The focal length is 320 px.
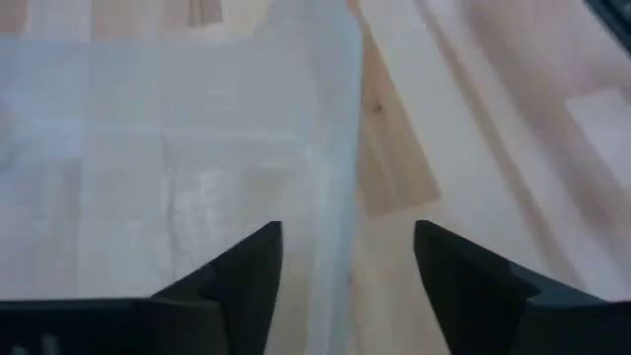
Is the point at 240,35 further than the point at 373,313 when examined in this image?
Yes

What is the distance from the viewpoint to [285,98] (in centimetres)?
18.4

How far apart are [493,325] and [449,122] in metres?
0.129

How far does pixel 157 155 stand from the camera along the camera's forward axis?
0.565 ft

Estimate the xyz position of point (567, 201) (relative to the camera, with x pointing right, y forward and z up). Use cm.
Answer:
(12.2, 15.5, -1.0)

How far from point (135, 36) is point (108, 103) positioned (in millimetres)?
52

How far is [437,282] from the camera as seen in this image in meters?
0.090

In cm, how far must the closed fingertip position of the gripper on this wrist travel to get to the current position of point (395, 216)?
5.3

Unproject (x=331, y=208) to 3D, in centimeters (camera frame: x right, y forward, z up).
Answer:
(0.7, 15.8, -1.4)

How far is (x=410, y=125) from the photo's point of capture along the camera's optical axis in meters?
0.174

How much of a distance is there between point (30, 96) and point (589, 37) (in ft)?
1.122

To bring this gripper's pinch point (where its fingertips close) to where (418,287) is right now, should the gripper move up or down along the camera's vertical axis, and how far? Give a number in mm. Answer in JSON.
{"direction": "down", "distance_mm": 29}

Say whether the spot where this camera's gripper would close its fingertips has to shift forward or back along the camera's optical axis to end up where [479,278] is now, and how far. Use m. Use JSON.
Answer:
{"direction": "back", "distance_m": 0.039}

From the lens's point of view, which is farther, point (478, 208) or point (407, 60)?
point (407, 60)

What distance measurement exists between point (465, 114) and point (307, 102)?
0.089 m

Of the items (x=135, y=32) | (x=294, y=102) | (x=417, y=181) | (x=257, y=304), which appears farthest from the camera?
(x=135, y=32)

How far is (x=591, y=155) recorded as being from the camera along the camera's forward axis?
0.538 ft

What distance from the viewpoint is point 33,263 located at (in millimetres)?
151

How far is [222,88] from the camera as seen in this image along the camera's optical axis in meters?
0.188

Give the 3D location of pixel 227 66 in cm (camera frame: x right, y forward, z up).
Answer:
(-5.6, 19.4, 7.0)

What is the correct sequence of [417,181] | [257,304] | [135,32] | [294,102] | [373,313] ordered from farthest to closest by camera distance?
[135,32], [294,102], [417,181], [373,313], [257,304]

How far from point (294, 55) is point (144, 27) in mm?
105

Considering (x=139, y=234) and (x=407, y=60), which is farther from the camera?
(x=407, y=60)

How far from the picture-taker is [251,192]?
0.162 meters

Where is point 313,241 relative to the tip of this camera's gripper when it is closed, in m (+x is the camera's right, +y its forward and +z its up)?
(-0.013, 0.042, -0.010)

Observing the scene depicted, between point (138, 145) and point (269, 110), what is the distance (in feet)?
0.244

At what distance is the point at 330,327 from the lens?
137mm
